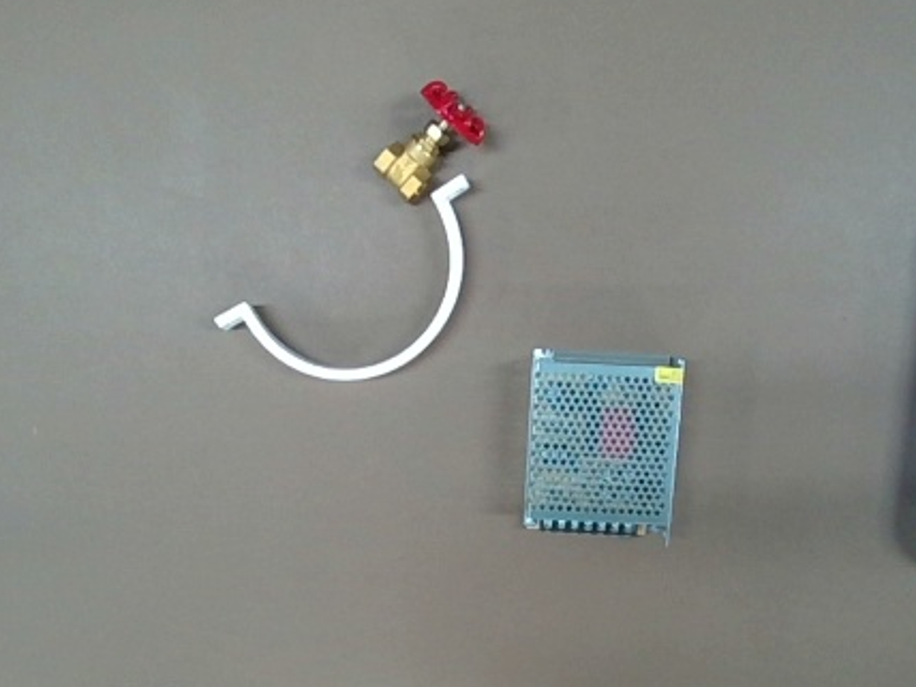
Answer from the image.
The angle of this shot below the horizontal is 86°.
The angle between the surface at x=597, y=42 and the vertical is 90°.
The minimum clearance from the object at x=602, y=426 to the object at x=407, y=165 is 12.9 cm.
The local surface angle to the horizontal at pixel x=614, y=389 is 3°.
